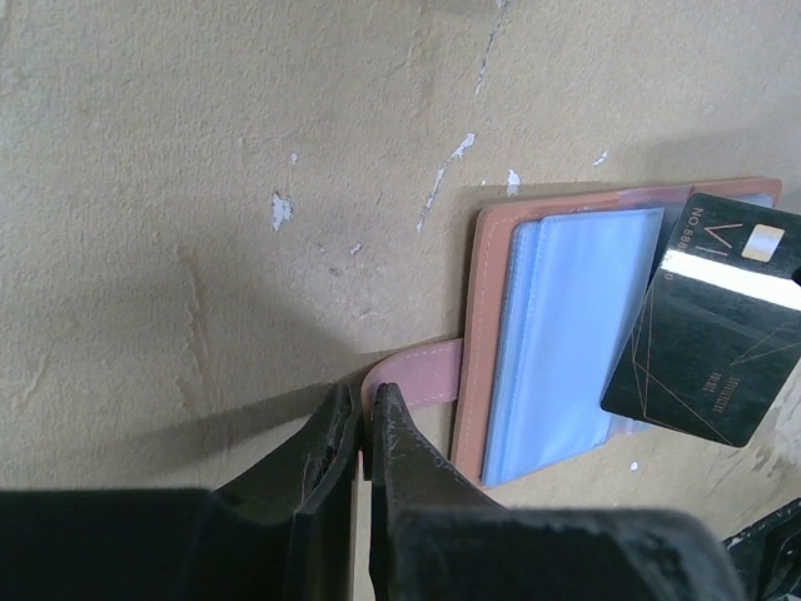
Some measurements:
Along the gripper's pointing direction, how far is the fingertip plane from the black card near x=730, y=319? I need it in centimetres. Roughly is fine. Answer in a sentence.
The fingertips would come level with the black card near x=730, y=319 after a forward move of 4 cm.

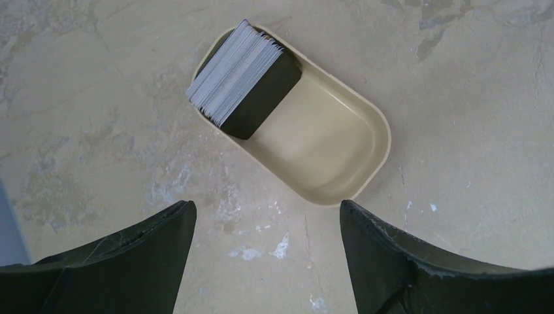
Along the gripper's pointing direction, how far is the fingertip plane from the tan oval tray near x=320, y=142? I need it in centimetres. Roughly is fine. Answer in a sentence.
The fingertips would come level with the tan oval tray near x=320, y=142 after a forward move of 12 cm.

